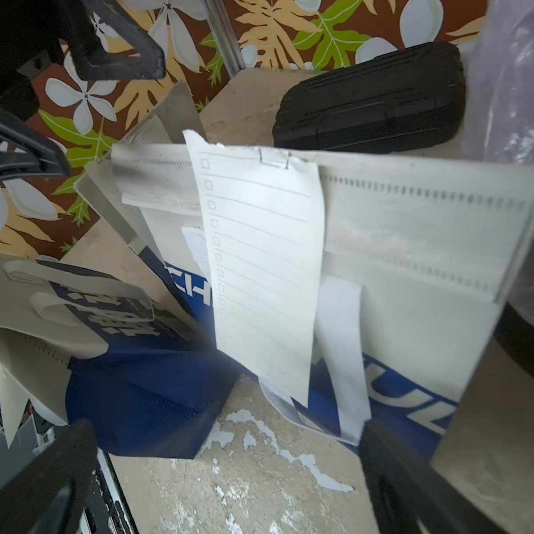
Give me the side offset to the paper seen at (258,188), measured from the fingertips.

1.3 centimetres right

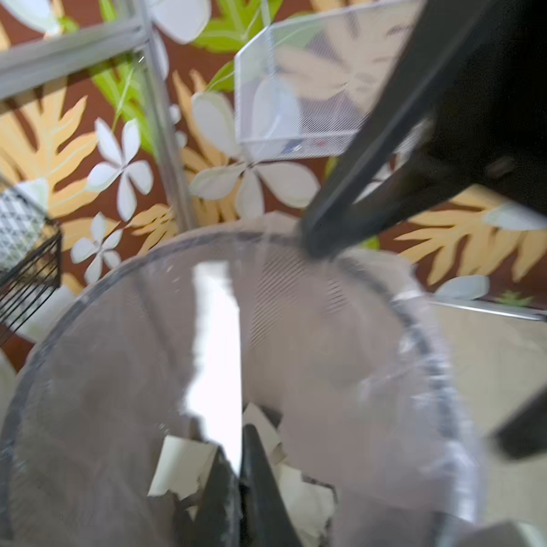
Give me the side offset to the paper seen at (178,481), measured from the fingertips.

5.8 centimetres left

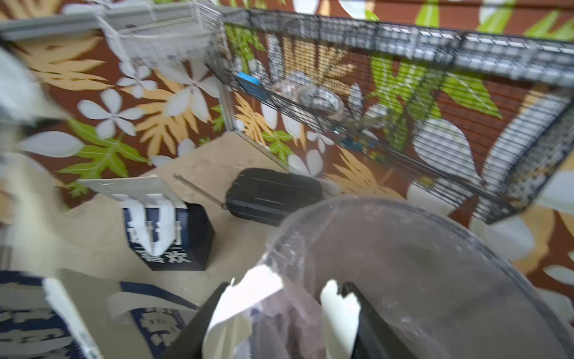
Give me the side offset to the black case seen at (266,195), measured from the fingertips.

5.4 centimetres left

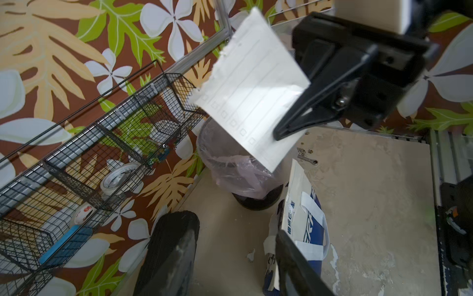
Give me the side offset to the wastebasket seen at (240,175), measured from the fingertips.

1.1 centimetres right

